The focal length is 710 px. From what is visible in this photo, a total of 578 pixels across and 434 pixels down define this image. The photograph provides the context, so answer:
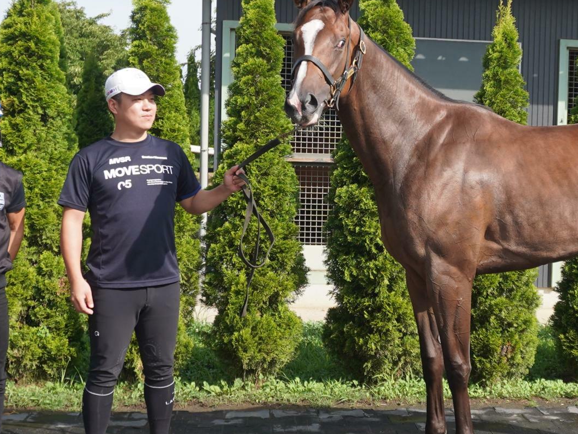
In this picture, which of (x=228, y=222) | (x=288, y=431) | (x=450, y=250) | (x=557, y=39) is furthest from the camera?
(x=557, y=39)

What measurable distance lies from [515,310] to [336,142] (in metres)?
4.00

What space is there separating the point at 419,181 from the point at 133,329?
1.70m

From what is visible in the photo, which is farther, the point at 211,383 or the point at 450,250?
the point at 211,383

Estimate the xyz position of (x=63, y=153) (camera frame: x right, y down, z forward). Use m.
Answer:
(-1.81, -0.51, 6.08)

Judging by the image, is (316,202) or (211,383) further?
(316,202)

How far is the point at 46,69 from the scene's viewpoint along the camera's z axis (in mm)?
6009

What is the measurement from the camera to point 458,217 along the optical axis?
12.3ft

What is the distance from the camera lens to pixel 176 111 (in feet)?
19.9

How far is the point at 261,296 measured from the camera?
5678 mm

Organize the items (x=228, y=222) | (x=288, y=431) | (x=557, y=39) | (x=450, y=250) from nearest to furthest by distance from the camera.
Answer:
1. (x=450, y=250)
2. (x=288, y=431)
3. (x=228, y=222)
4. (x=557, y=39)

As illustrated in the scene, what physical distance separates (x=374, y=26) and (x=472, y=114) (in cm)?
190

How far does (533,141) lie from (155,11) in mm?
3407

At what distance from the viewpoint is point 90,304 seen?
3.68 metres

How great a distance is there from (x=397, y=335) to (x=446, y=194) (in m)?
2.06

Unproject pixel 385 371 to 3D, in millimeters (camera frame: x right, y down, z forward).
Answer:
(771, 1225, 5607)

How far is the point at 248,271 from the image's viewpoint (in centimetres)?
571

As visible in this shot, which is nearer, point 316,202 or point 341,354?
point 341,354

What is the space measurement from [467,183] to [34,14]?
3941 millimetres

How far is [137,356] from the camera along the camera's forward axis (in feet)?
18.9

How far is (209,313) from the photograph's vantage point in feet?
27.9

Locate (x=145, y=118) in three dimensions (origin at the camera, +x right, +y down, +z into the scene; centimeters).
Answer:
(-74, -51, 386)

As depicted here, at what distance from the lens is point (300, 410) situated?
5.10m
